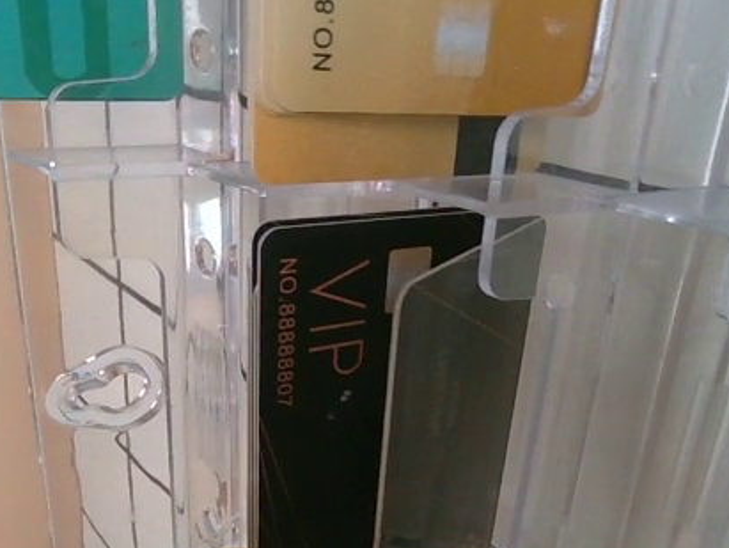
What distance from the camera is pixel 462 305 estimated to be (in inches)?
4.08

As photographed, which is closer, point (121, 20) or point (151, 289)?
point (121, 20)

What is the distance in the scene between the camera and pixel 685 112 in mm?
128

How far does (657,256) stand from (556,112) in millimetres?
44

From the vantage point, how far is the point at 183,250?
28.6 cm

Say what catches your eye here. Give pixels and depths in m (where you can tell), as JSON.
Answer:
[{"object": "black card", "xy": [318, 431], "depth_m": 0.113}, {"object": "clear plastic box", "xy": [664, 343]}]

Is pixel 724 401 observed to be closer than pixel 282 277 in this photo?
No

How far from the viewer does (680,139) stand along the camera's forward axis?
0.13 m

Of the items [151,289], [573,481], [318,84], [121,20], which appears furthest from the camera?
[151,289]

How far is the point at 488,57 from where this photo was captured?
10.6 cm

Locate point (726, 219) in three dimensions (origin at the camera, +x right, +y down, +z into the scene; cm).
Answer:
(6.3, -0.9, 12.5)

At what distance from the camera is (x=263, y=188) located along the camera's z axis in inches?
4.08

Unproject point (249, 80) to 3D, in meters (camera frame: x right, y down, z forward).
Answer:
(-0.016, -0.026, 0.098)

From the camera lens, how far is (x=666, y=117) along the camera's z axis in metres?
0.13

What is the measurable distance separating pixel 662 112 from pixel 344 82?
0.214ft

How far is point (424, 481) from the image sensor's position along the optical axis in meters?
0.11

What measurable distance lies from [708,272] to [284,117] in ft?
0.27

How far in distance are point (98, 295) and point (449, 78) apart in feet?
1.02
